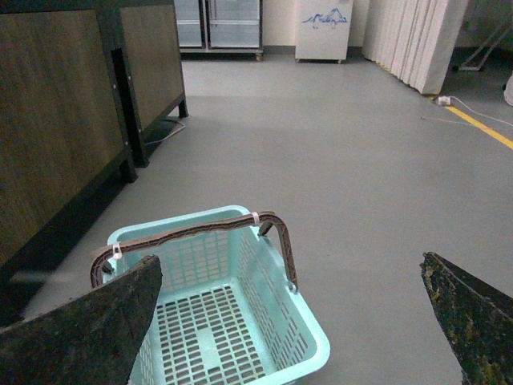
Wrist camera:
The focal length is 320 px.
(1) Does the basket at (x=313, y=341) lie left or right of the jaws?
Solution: Right.
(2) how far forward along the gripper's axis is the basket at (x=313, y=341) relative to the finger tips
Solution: ~19.1 centimetres.
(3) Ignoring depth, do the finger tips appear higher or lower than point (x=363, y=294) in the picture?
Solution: Higher.
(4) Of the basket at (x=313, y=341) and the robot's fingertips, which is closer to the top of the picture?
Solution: The robot's fingertips.
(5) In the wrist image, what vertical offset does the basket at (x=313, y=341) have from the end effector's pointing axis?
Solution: 31.1 centimetres down.
